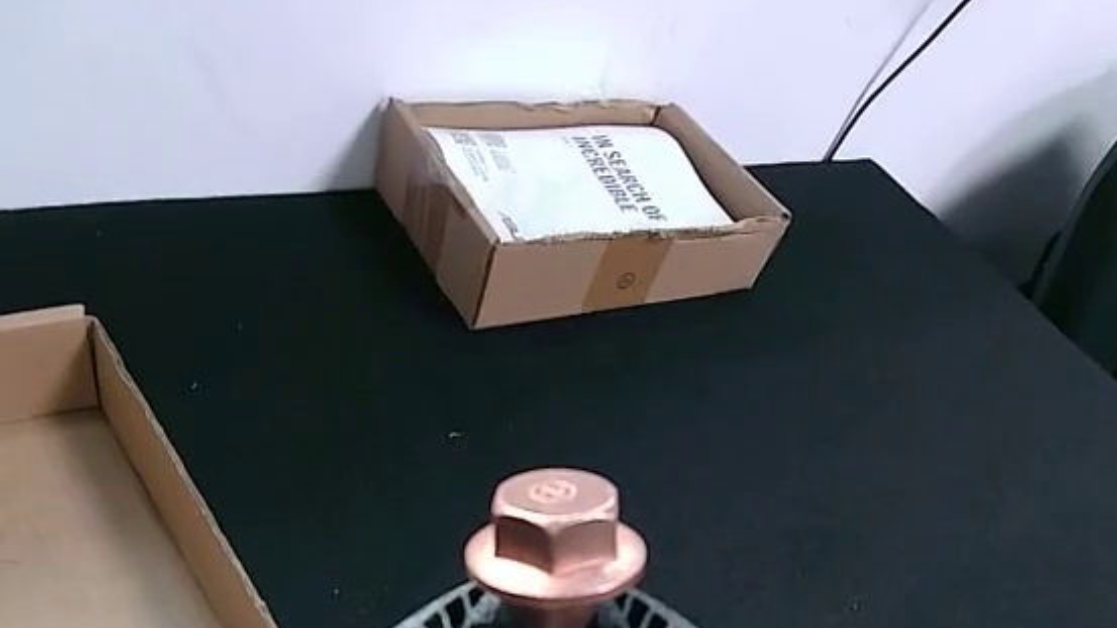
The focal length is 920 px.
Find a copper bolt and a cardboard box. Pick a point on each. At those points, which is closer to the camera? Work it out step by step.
Copper bolt: pixel (554, 554), depth: about 11.3 cm
Cardboard box: pixel (495, 281), depth: about 41.0 cm
Compare the depths: 11.3 < 41.0
Answer: copper bolt
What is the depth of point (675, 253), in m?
0.47
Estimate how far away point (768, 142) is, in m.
0.64
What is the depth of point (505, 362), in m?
0.41
